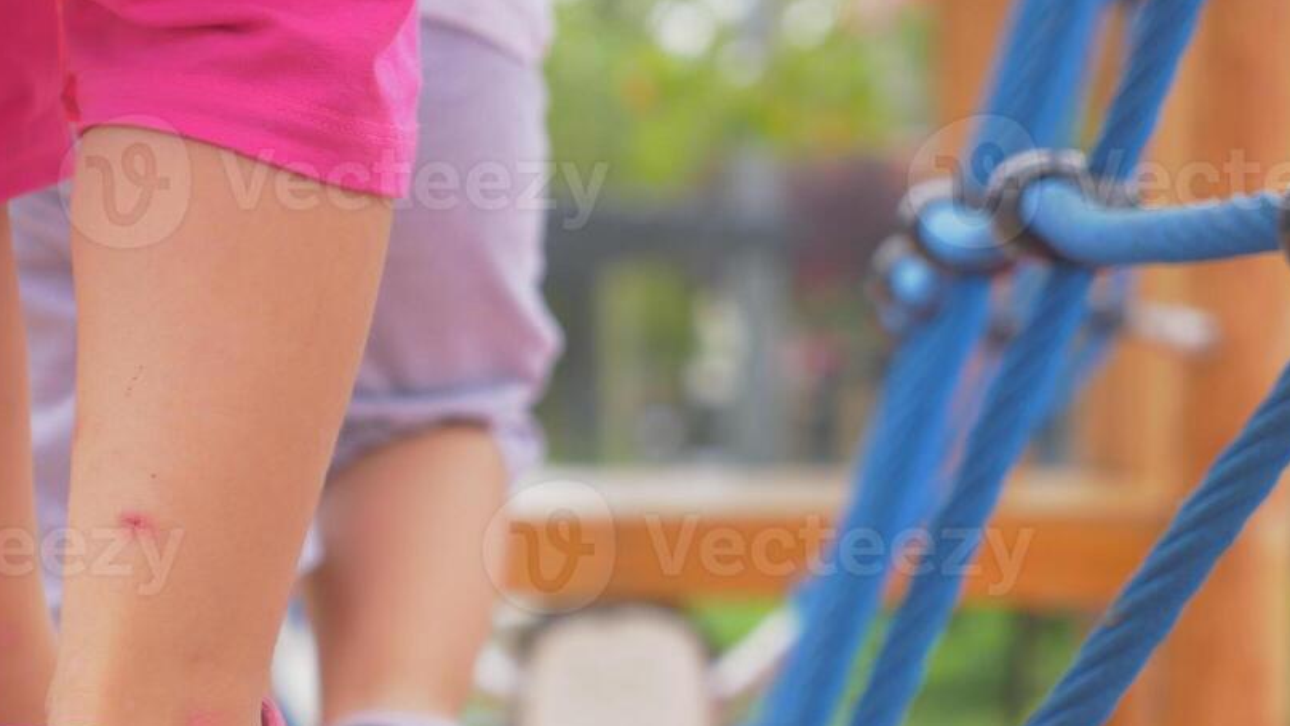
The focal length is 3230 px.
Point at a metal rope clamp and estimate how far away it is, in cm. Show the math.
Pixel: (1041, 173)
Opposite edges: (988, 216), (1114, 179)
Size in the image = sqrt((1114 - 988)^2 + (216 - 179)^2) = 131 px
Physical size ≈ 4.5 cm
Distance from the camera = focal length * physical size / size in the image = 3230 * 4.5 / 131 = 111.0 cm
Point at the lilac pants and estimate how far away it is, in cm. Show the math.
Pixel: (426, 290)
Opposite edges: (31, 411), (544, 219)
Size in the image = sqrt((544 - 31)^2 + (411 - 219)^2) = 548 px
Physical size ≈ 18.6 cm
Distance from the camera = focal length * physical size / size in the image = 3230 * 18.6 / 548 = 109.6 cm
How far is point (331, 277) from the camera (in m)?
0.80
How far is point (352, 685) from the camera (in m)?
1.05
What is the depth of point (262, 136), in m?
0.80
